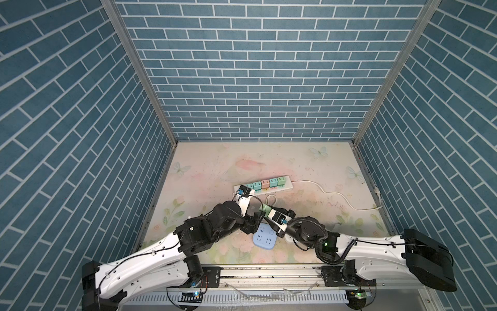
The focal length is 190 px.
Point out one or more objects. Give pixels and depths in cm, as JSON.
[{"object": "green plug adapter", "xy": [281, 181], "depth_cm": 96.6}, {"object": "pink plug adapter", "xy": [265, 184], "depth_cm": 95.0}]
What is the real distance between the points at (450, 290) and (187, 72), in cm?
116.9
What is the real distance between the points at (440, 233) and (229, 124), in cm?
108.3
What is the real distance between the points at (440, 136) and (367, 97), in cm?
43.0
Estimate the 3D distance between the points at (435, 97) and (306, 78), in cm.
51.2
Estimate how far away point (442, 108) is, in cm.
68.1
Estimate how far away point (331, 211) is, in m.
0.939
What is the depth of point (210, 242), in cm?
50.1
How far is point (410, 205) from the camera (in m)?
0.829
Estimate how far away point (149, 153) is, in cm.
100.1
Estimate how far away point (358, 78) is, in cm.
95.2
